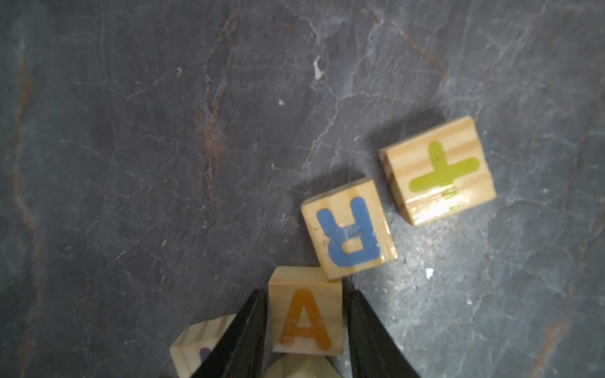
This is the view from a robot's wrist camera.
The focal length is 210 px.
Query: Current distance from fingertips to the block seen at (x=304, y=314)? Give it in mm. No need to be exact.
Result: 10 millimetres
